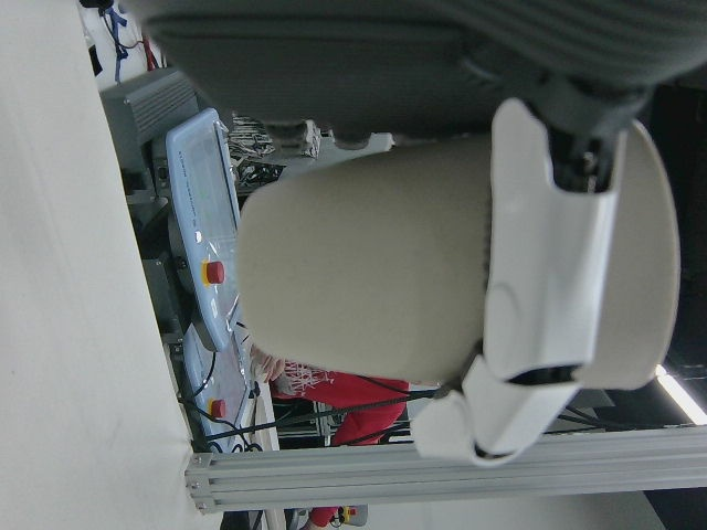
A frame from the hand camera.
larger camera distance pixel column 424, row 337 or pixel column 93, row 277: pixel column 93, row 277
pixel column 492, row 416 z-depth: 0.10 m
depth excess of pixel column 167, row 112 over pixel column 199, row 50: 0.57 m
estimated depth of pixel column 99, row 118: 0.44 m
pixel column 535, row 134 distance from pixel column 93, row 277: 0.42 m
